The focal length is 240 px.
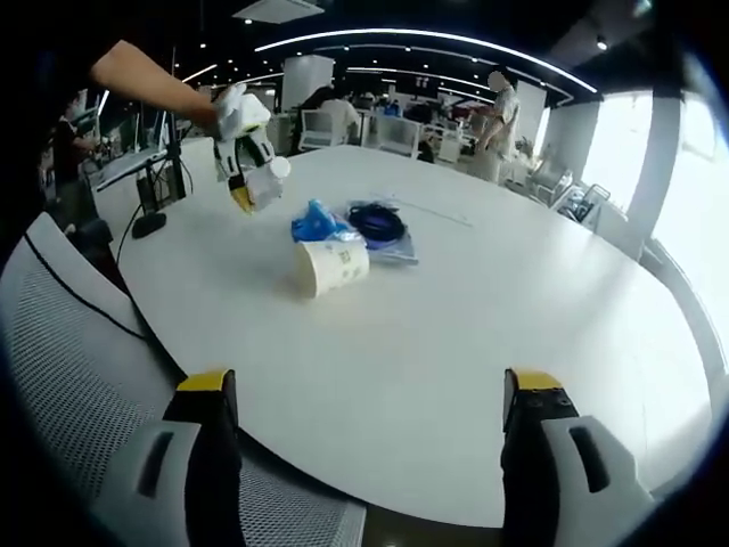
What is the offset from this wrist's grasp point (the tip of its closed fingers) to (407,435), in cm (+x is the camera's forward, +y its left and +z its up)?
(5.2, -2.4, -9.6)

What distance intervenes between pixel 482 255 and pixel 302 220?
1.157 feet

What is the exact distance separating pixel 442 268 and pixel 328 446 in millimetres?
316

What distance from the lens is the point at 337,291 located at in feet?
1.056

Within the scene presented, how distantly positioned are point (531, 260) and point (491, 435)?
422 mm

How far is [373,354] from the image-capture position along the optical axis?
24.9 centimetres

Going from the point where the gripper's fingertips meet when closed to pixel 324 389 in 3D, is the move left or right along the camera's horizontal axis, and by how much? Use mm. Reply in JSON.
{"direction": "left", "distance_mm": 54}

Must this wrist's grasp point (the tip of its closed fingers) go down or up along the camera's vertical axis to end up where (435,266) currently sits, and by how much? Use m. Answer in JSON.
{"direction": "up", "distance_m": 0.062}

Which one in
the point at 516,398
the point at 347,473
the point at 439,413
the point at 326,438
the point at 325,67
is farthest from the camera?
the point at 325,67

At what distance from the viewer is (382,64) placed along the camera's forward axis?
438.3 centimetres

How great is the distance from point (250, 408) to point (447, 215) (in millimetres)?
561

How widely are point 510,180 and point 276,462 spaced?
3.252 metres

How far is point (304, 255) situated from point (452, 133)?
3239mm

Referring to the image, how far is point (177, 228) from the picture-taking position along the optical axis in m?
0.401

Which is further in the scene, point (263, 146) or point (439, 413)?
point (263, 146)

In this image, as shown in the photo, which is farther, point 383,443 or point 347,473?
point 383,443

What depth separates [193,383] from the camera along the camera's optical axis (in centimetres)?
7.6

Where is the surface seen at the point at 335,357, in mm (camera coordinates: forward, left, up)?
(242, 34, -92)

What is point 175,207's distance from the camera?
47.3 cm

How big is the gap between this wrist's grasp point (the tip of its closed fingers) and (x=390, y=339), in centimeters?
14.4

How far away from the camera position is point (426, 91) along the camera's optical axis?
2.484 m

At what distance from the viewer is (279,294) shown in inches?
11.88

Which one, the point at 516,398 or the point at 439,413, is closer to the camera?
the point at 516,398

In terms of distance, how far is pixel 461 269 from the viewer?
39.5 centimetres

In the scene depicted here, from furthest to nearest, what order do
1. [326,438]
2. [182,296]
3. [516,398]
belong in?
[182,296] > [326,438] > [516,398]

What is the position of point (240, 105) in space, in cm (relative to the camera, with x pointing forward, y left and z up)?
(23.1, 16.8, 21.8)

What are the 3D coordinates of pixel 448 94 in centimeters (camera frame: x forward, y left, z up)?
(446.7, -194.8, 426.8)
